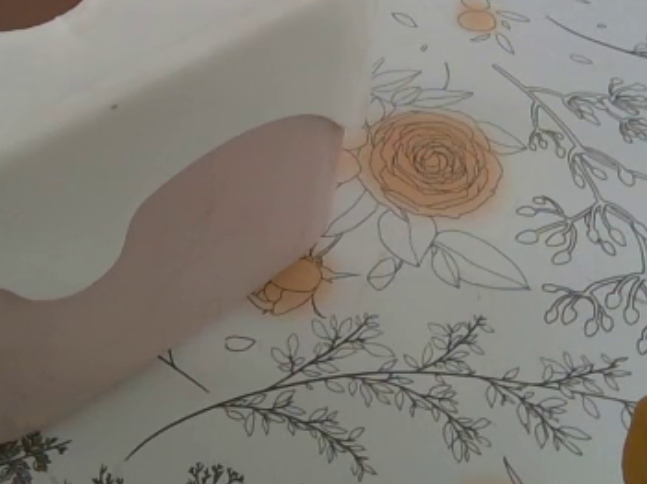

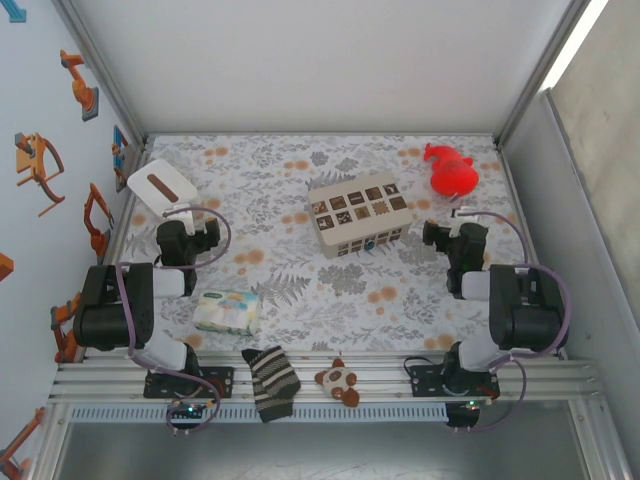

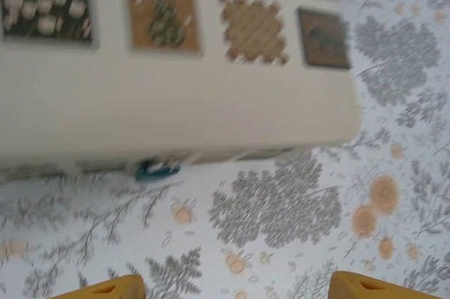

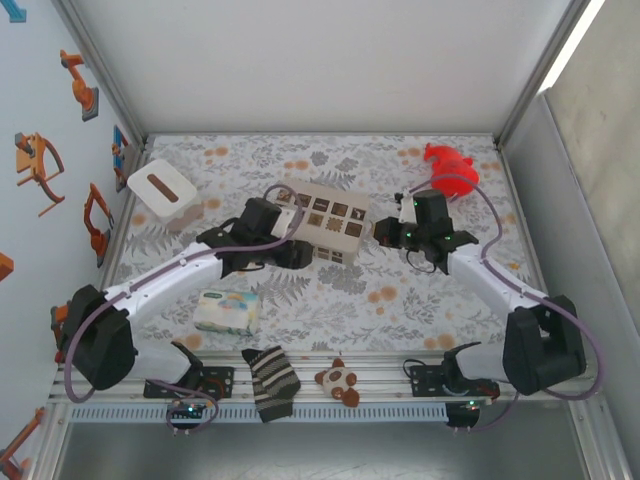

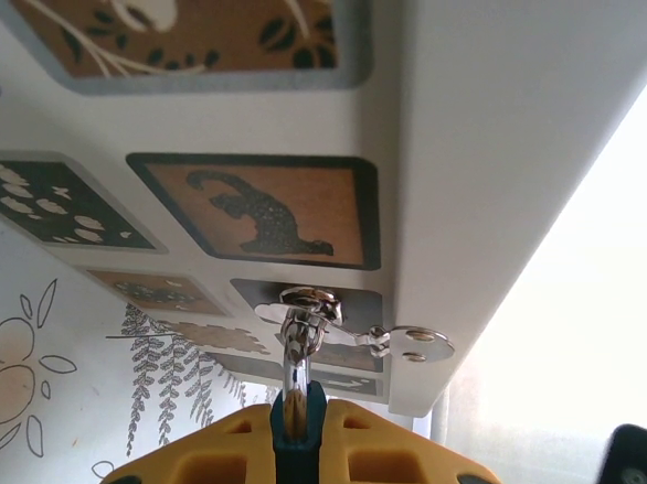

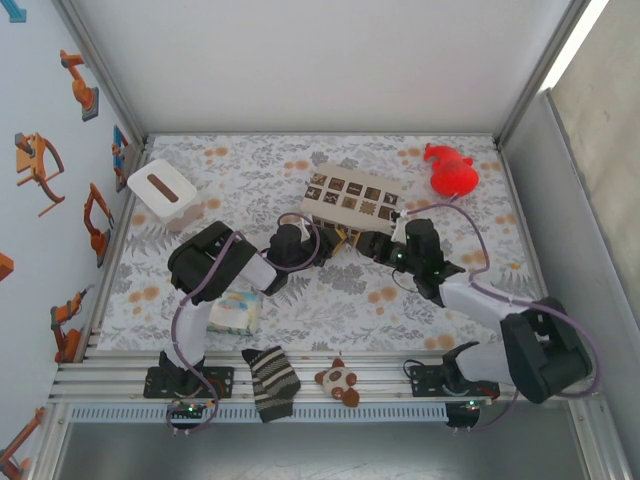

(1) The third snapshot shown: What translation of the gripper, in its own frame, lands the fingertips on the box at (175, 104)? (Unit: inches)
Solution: Approximately 1.2 inches to the left, 1.7 inches up and 3.0 inches forward.
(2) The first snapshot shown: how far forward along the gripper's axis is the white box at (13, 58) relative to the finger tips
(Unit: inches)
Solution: 1.5 inches in the pointing direction.
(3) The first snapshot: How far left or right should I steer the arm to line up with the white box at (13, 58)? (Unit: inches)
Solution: Probably 1.6 inches to the left.
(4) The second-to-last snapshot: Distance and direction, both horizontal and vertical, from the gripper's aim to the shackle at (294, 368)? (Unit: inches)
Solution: Correction is 0.0 inches to the left and 0.7 inches up.
